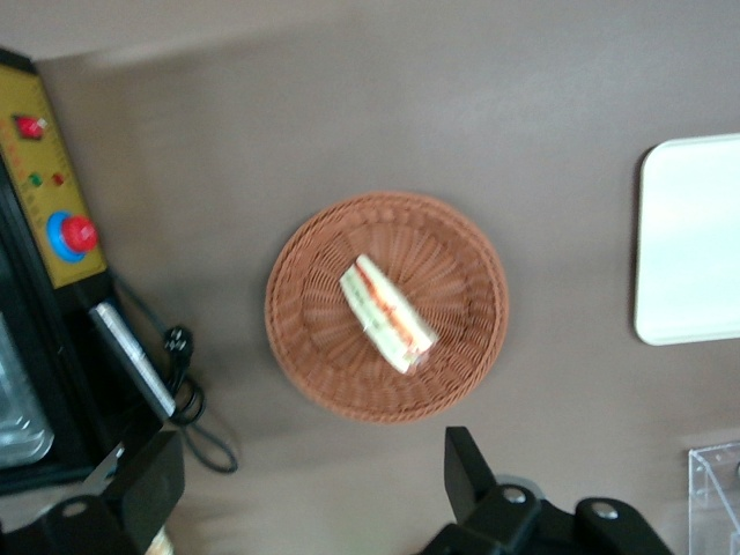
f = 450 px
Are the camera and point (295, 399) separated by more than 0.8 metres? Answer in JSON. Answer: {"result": false}
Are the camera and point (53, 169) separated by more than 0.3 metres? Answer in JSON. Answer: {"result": true}
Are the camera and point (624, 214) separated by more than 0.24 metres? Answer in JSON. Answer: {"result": true}
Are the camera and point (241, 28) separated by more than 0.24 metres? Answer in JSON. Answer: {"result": true}
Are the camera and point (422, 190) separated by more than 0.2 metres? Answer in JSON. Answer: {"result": true}
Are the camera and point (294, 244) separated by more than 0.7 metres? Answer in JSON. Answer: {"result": false}
